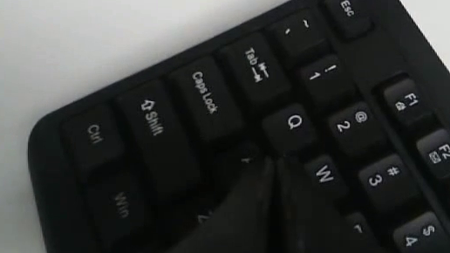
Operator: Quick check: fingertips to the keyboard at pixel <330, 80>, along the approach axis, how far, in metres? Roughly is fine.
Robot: 0.03 m.
